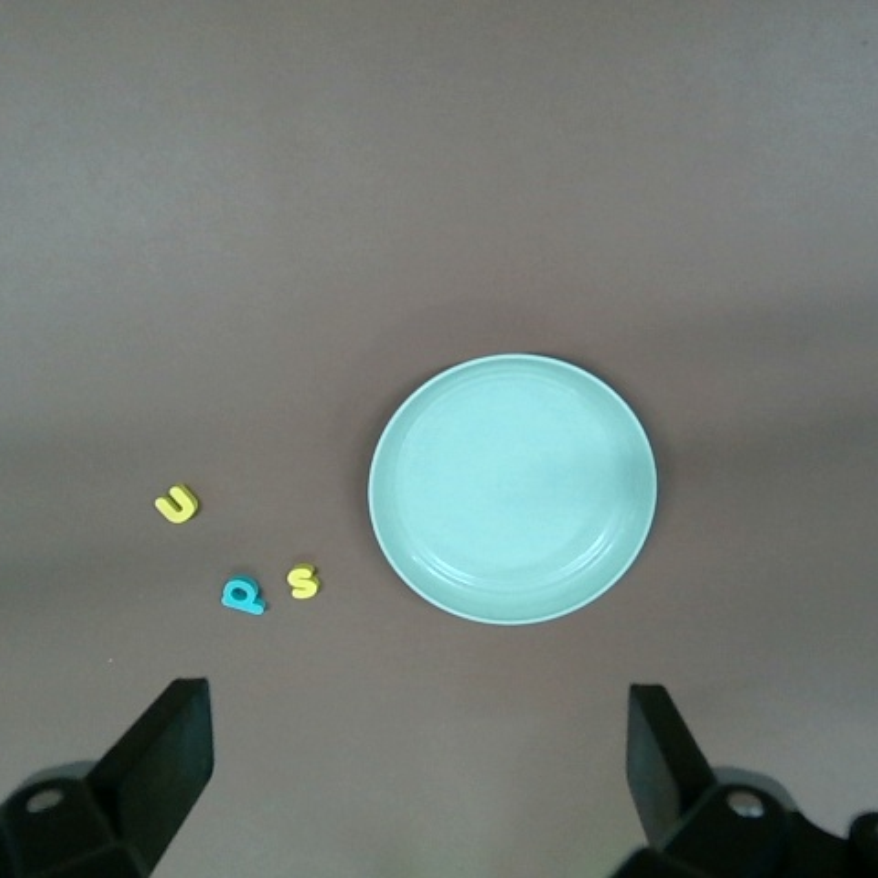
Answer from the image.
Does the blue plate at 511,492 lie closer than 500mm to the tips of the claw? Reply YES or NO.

YES.

